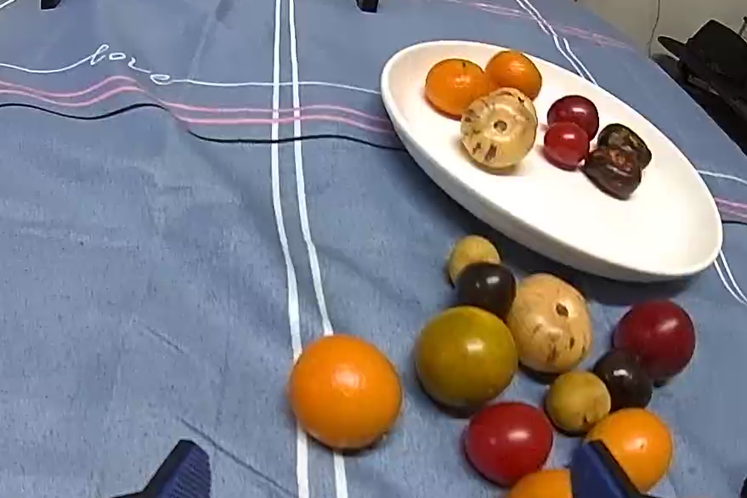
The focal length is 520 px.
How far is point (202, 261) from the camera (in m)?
0.217
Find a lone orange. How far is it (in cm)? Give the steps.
Position in the image: (344, 391)
Edges: (294, 362), (394, 422)
Span in the image = sqrt((394 - 294)^2 + (422 - 362)^2) = 117 px
Real span ≈ 3.9 cm
Distance from the camera = focal length * real span / span in the image = 520 * 3.9 / 117 = 17.3 cm
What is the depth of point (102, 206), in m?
0.222
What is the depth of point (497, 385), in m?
0.188
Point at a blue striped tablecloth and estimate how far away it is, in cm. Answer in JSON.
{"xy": [48, 240], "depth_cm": 20.3}
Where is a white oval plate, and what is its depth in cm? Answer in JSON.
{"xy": [644, 240], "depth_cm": 31.8}
